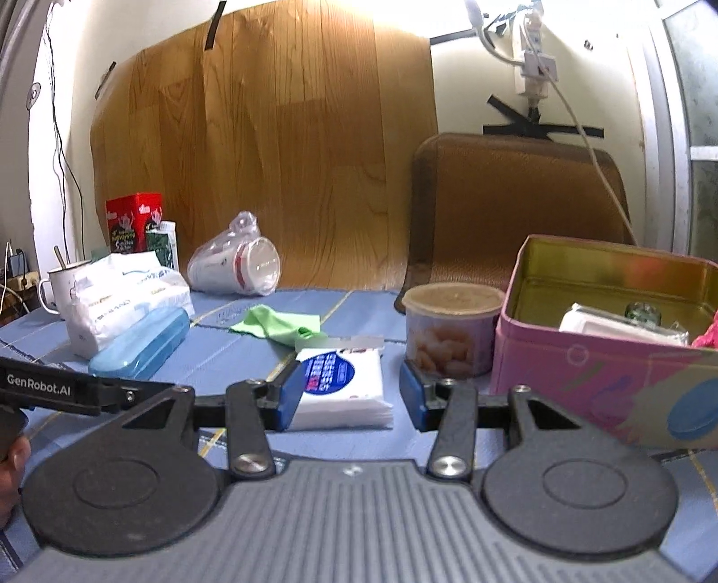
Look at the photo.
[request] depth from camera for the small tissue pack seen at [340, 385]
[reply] 21.2 centimetres
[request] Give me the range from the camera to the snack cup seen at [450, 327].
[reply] 22.1 centimetres
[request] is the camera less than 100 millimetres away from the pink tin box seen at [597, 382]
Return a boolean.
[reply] False
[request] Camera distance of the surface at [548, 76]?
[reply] 33.8 centimetres
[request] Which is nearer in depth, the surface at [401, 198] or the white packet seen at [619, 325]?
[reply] The white packet seen at [619, 325]
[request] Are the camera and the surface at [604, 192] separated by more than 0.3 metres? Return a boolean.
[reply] True
